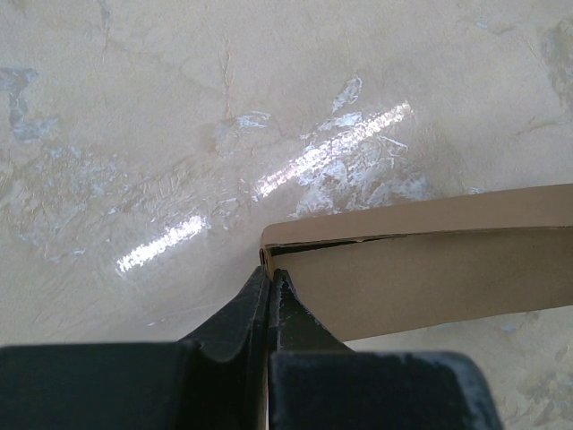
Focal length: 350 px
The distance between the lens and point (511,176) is 10.6 in.
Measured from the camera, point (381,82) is 10.4 in away.
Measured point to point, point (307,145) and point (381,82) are 2.9 in apart.
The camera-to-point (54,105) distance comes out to 9.9 in.
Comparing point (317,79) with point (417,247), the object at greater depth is point (317,79).
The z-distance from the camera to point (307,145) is 10.3 in.
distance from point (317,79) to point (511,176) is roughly 6.6 in
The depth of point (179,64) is 10.1 in.
